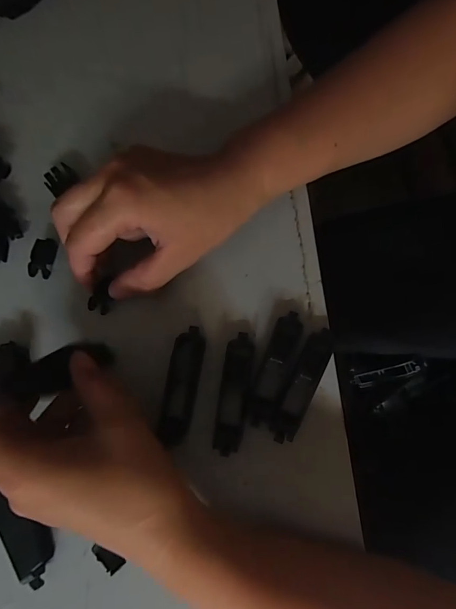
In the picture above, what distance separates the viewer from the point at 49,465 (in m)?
0.163

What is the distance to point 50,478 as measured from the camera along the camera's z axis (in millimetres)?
161

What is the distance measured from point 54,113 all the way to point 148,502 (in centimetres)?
29.8

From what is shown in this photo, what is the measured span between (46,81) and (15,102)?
1.19 inches

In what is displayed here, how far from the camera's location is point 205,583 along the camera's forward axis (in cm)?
15.2

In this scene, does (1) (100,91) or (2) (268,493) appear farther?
(1) (100,91)

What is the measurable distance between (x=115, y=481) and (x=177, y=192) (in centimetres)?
15.5

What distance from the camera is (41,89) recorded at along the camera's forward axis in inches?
13.30

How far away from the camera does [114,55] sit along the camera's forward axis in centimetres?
33.9

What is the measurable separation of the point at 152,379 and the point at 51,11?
318 mm

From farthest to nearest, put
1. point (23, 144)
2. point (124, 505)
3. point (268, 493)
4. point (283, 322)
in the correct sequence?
1. point (23, 144)
2. point (283, 322)
3. point (268, 493)
4. point (124, 505)

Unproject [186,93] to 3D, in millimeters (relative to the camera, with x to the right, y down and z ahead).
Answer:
(-32, -154, 326)

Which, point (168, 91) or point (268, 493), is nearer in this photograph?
point (268, 493)

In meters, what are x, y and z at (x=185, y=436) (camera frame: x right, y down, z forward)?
(-0.026, 0.084, 0.233)

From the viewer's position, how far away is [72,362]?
20.6 centimetres

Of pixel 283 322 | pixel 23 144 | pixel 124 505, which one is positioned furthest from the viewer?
pixel 23 144

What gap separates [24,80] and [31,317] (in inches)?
7.80

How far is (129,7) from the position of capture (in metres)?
0.351

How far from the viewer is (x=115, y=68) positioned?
0.336 metres

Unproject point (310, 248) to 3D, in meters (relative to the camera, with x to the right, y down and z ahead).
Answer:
(0.056, -0.034, 0.275)

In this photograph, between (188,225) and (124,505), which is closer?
(124,505)

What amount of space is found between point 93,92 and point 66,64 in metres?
0.038

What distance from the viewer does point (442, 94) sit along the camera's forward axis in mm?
276
